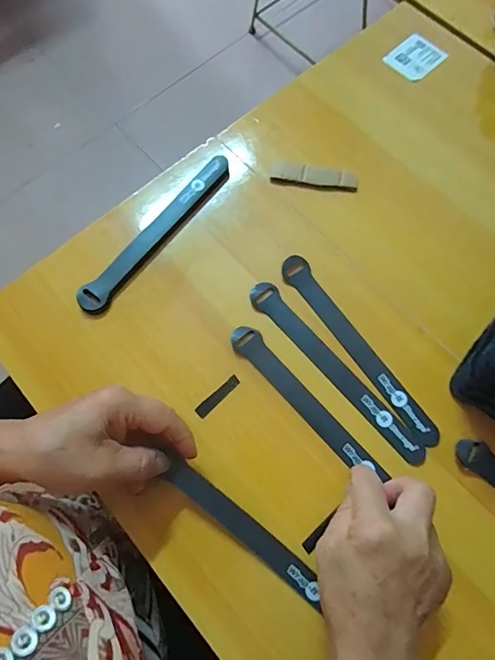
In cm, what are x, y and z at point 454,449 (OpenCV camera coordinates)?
(16.6, 9.6, 33.6)

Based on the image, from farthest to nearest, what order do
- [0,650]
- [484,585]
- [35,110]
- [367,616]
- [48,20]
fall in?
[48,20] > [35,110] > [484,585] > [367,616] > [0,650]

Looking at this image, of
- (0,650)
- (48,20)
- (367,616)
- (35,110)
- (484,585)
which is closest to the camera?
(0,650)

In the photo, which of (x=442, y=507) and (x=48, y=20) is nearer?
(x=442, y=507)

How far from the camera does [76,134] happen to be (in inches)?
44.39

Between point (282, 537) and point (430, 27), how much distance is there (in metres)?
0.572

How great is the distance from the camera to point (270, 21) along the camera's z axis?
48.55 inches

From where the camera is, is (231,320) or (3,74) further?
(3,74)

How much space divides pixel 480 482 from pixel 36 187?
1221mm

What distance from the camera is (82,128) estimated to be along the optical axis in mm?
1130

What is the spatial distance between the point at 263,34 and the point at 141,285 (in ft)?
3.943

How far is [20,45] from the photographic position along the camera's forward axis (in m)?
1.281

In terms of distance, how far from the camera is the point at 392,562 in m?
0.244

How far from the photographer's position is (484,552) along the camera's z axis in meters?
0.313

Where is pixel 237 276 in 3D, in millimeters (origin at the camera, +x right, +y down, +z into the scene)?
(-9, -49, 382)

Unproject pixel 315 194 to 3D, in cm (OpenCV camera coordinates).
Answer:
(6.8, -13.5, 41.5)

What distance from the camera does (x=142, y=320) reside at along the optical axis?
376mm

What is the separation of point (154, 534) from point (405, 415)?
22.2 centimetres

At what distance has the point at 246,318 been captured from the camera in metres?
0.371

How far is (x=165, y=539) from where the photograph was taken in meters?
0.321

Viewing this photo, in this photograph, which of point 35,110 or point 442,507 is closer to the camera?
point 442,507

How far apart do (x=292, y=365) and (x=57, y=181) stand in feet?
3.480

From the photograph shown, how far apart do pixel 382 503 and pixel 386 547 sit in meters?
0.027
